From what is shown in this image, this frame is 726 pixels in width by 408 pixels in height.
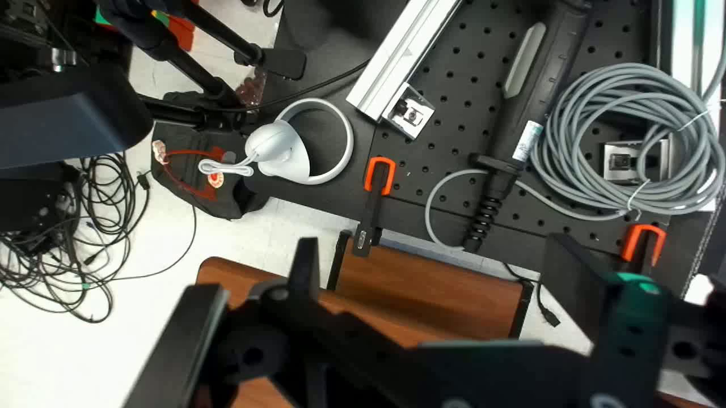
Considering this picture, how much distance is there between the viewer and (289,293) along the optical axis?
11.7 cm

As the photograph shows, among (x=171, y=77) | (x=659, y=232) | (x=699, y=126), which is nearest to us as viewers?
(x=699, y=126)

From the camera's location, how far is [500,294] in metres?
1.09

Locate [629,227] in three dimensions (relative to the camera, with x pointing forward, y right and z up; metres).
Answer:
(0.440, 0.281, -0.024)

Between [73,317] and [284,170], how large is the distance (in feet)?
4.61

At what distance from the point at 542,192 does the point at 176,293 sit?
1.29 meters

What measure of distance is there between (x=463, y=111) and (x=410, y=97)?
61mm

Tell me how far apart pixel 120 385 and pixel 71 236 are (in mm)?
544

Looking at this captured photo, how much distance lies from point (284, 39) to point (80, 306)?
140.8 cm

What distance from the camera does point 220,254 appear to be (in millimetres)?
1389

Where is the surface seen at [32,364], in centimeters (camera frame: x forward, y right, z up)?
(149.5, -118.8, -57.2)

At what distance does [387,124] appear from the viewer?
0.47m

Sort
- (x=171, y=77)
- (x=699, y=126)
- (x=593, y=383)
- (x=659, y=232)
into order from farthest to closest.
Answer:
1. (x=171, y=77)
2. (x=659, y=232)
3. (x=699, y=126)
4. (x=593, y=383)

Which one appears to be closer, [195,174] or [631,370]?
[631,370]

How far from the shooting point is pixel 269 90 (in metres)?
0.52

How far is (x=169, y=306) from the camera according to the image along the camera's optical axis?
1.40 meters

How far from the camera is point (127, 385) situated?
1.43 m

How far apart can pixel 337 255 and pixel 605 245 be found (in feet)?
2.87

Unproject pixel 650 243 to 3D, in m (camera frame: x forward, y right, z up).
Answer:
(0.427, 0.294, -0.039)

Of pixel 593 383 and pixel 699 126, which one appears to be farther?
pixel 699 126

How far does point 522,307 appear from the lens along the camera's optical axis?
108.9 cm

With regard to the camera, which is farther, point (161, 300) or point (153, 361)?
point (161, 300)

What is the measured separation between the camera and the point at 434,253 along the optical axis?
1.18 meters
